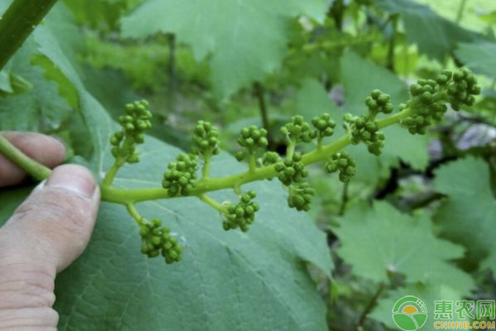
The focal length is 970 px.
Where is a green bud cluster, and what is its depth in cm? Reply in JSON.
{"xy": [438, 98], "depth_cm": 28.4}
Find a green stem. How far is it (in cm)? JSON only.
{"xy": [237, 178], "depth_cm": 30.3}
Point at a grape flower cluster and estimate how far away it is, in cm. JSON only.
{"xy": [272, 161], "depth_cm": 30.0}
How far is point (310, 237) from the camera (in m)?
0.398
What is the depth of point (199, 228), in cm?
35.9
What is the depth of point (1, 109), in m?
0.395
